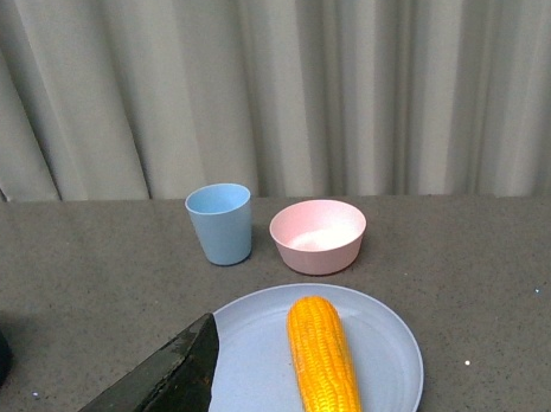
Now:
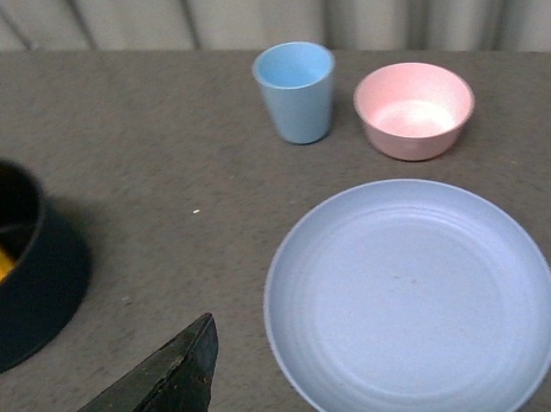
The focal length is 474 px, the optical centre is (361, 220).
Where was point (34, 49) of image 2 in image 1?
[9, 201]
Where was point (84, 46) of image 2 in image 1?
[53, 198]
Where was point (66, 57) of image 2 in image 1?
[35, 206]
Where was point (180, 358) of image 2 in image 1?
on the gripper
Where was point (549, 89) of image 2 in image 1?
[440, 220]
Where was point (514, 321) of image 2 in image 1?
[389, 394]
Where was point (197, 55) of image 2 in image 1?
[148, 202]
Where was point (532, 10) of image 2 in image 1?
[423, 163]
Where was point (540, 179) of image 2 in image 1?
[426, 285]
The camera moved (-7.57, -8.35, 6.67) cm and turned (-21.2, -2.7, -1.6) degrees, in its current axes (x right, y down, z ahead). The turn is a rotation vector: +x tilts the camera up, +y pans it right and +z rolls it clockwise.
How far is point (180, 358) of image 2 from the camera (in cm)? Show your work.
Same point in image 1: it moves with the camera, so can't triangulate
Estimated depth ≈ 8.3 cm
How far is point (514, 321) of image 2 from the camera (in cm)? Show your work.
Same point in image 1: (389, 394)
Lens distortion: small
Corrected for the turn = (389, 394) rotated by (21.2, 2.7, 1.6) degrees = (407, 213)
Shift in y = 213 - 321 = -108 px
Pixels from centre = 213 - 220 = -7 px
Depth = (focal length * move down - pixels from centre * move ahead) / shift = (474 * (-8.35) - (-7) * 6.67) / (-108) = (-3957.9 - (-46.69)) / (-108) = -3911.21 / (-108) = 36.2 cm
